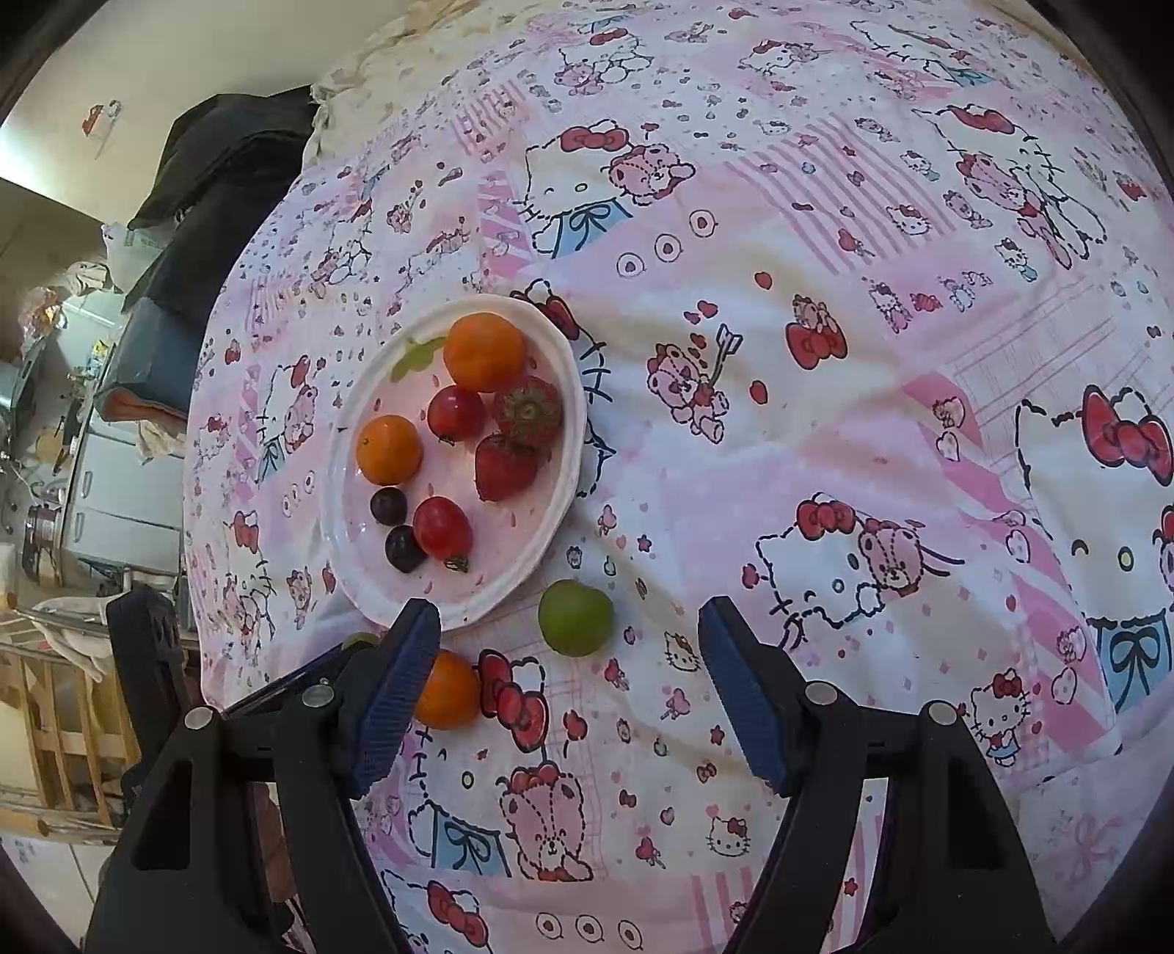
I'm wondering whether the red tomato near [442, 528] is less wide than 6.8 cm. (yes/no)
yes
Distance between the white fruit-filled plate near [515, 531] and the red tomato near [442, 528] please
3.9 cm
